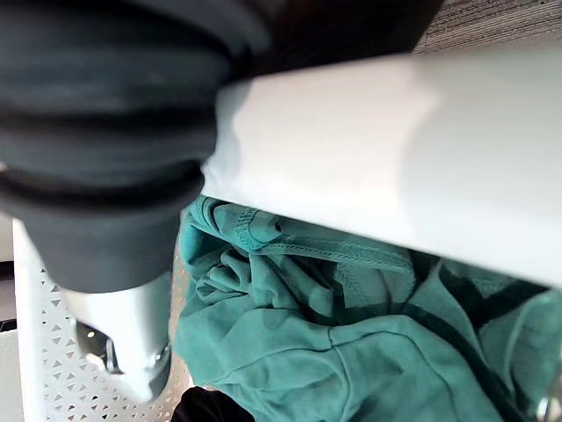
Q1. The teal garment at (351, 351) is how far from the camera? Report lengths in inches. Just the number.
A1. 4.5

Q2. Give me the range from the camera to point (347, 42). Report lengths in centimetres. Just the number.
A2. 9.1

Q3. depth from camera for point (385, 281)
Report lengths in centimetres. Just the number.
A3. 12.0

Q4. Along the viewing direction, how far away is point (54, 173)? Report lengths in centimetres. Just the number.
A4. 4.4

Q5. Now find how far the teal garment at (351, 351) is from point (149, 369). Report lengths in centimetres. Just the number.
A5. 7.9

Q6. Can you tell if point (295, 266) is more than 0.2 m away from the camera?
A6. nope

